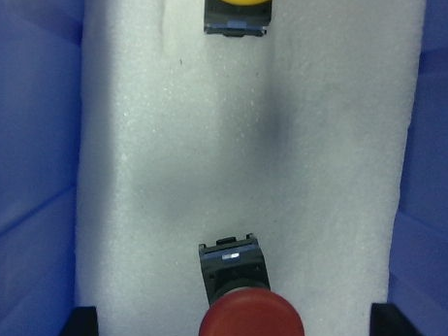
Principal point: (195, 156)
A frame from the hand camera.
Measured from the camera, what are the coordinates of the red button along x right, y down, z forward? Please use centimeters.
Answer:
(2.0, 6.3, 16.0)
